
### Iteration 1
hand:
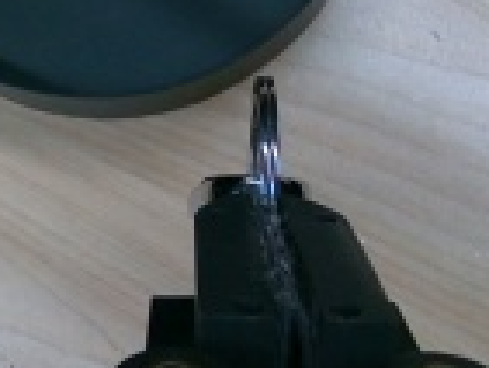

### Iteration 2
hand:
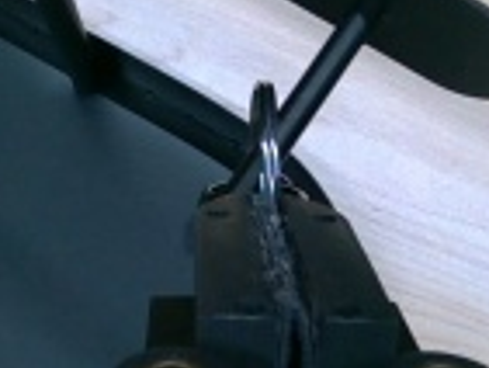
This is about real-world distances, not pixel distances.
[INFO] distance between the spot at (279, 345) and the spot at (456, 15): 0.06 metres.
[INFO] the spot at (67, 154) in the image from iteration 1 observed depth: 0.22 metres.
